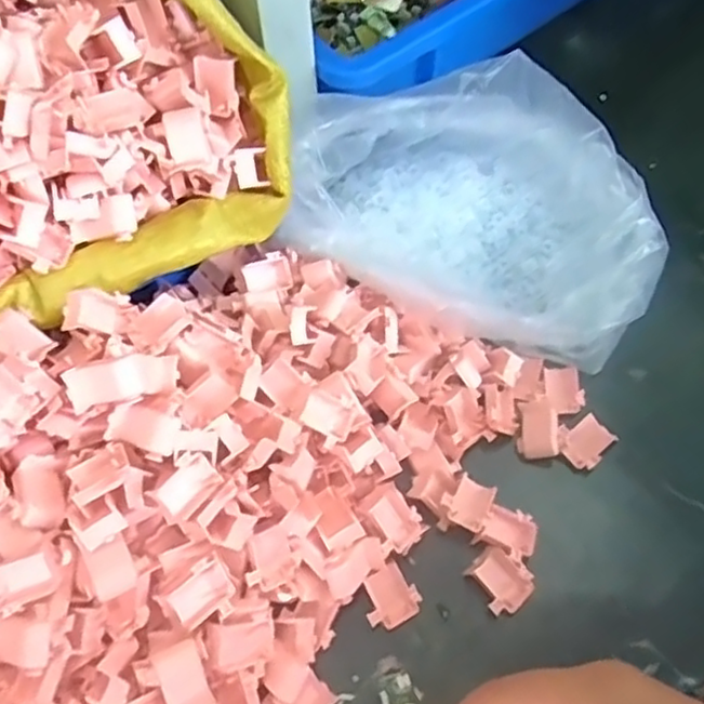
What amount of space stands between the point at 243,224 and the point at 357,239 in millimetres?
73

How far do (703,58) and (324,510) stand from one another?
477 millimetres

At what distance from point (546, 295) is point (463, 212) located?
8.1cm

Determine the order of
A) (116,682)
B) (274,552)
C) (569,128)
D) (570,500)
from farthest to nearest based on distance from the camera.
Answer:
(569,128) > (570,500) > (274,552) > (116,682)

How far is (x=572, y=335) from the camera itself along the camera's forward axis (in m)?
0.422

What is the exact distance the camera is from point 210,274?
44.7 cm

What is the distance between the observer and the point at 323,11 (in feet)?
1.913

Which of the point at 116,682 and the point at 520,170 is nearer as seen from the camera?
the point at 116,682

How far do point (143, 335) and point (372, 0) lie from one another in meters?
0.355

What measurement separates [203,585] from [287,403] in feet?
0.324

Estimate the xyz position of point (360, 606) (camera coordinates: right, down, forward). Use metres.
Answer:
(0.005, 0.134, 0.382)

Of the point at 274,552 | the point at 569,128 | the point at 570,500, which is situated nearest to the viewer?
the point at 274,552

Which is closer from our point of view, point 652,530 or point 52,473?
point 52,473

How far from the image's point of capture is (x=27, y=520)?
0.338 metres

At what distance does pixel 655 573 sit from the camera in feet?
1.292

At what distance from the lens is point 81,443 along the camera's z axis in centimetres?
36.7

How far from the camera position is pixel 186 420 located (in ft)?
1.215

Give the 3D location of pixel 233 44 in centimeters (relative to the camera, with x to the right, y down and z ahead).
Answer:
(-6.1, -15.7, 37.5)

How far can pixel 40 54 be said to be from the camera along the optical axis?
1.175ft

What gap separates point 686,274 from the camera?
19.56 inches

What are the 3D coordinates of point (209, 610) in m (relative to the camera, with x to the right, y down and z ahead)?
(-0.068, 0.124, 0.350)

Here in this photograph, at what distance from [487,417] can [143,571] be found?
0.673ft

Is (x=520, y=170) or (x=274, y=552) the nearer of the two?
(x=274, y=552)
